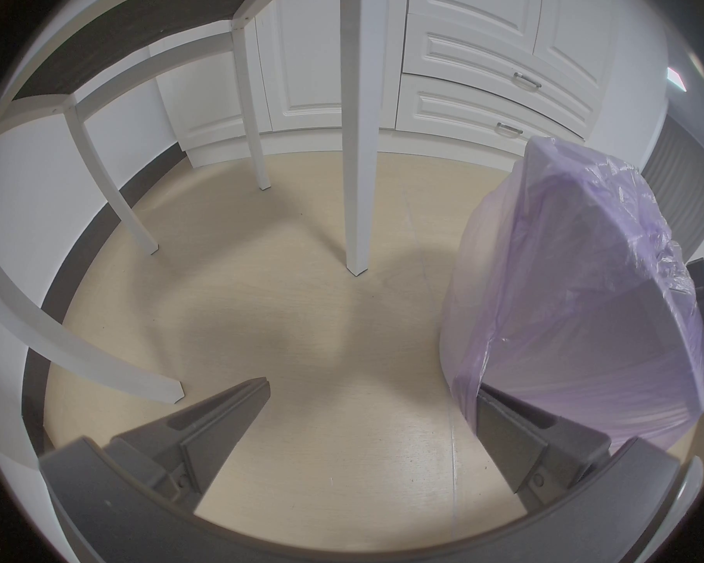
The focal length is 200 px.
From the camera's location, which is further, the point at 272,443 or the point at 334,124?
the point at 334,124

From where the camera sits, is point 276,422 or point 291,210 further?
point 291,210

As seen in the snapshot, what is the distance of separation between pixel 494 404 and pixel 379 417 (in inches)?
7.14

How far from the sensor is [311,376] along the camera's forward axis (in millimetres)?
230

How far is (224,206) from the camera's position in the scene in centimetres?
44.6

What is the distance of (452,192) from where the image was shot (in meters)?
0.47

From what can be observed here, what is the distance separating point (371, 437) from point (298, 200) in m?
0.47

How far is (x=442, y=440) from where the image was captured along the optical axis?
18.2cm

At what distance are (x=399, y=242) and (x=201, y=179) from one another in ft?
2.31

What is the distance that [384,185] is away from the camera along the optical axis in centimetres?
48.2

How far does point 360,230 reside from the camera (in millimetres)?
244

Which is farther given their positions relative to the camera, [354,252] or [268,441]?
[354,252]

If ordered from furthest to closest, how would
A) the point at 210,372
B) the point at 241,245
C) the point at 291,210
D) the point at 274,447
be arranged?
the point at 291,210 → the point at 241,245 → the point at 210,372 → the point at 274,447

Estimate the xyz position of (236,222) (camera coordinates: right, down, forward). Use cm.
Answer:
(-25.8, -13.3, 40.5)

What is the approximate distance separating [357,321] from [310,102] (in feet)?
2.12

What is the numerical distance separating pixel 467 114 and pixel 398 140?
0.807 feet

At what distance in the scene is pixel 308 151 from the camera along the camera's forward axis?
0.63 metres

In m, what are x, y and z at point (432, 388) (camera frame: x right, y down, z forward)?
(0.098, 0.132, 0.218)

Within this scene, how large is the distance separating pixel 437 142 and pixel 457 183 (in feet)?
0.67

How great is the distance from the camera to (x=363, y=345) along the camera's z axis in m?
0.25

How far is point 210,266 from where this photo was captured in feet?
1.09

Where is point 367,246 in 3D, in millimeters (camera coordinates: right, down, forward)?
(22, -49, 274)

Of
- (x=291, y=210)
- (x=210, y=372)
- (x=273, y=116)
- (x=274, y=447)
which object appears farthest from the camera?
(x=273, y=116)
